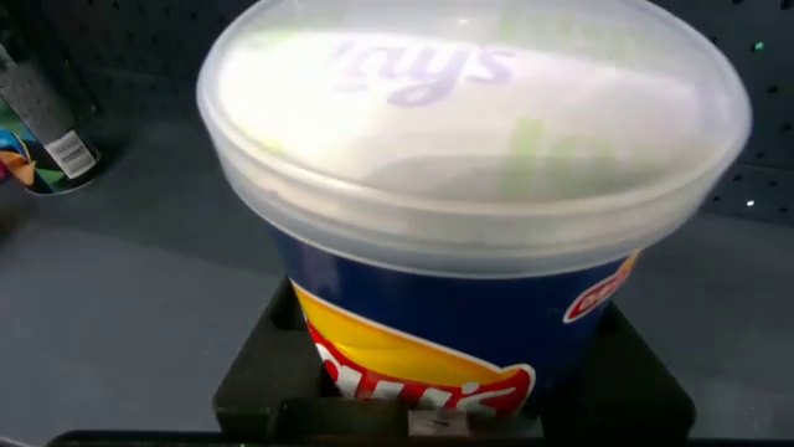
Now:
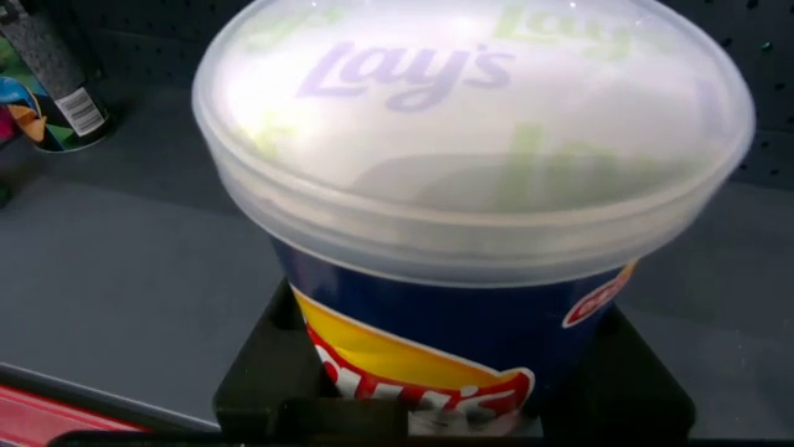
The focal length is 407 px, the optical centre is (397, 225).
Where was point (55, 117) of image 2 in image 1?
[44, 161]
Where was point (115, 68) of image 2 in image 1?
[110, 104]
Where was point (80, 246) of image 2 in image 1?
[66, 298]
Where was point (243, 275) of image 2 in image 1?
[233, 327]
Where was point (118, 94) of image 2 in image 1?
[112, 131]
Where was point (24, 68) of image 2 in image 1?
[12, 116]
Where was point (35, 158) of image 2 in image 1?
[26, 201]
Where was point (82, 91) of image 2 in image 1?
[72, 134]
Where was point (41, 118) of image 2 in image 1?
[30, 163]
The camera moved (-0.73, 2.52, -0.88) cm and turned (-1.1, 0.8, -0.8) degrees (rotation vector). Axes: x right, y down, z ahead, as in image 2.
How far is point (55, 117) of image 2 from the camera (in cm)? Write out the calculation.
Same point in image 1: (44, 161)
Lens distortion: small
With the camera's turn undone = (44, 161) rotated by (1.1, -0.8, 0.8) degrees = (34, 147)
Shift in y = 147 − 117 = 30 px
Pixels from centre = 147 − 225 = -78 px
Depth = (focal length × move down − pixels from centre × move ahead) / shift = (407 × 2.52 − (-78) × (-0.88)) / 30 = (1025.64 − 68.64) / 30 = 957 / 30 = 31.9 cm
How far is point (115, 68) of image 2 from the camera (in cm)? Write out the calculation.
Same point in image 1: (110, 104)
Lens distortion: small
With the camera's turn undone = (110, 104) rotated by (1.1, -0.8, 0.8) degrees = (101, 90)
Shift in y = 90 − 68 = 22 px
Pixels from centre = 90 − 225 = -135 px
Depth = (focal length × move down − pixels from centre × move ahead) / shift = (407 × 2.52 − (-135) × (-0.88)) / 22 = (1025.64 − 118.8) / 22 = 906.84 / 22 = 41.2 cm
